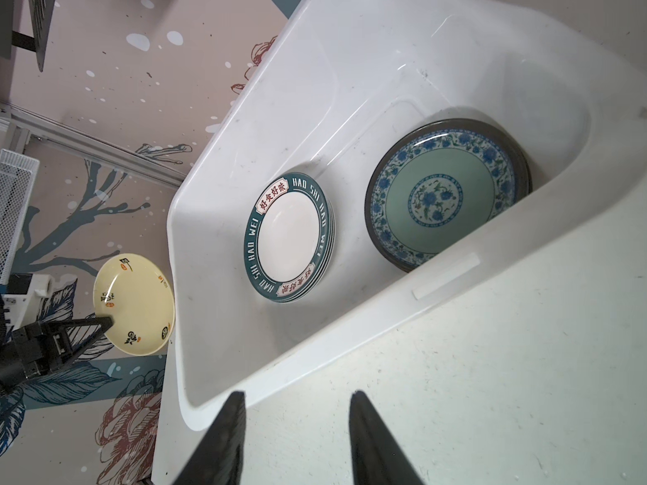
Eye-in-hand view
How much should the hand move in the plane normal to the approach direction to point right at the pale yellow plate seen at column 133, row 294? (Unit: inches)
10.2 in left; 7.2 in down.

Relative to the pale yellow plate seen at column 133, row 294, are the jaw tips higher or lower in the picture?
Lower.

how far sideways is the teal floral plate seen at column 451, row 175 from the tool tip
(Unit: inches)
6.4 in right.

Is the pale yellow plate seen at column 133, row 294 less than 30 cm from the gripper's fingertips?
No.

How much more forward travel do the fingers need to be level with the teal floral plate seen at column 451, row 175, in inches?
About 8.8 in.

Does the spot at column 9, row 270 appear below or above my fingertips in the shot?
Above.

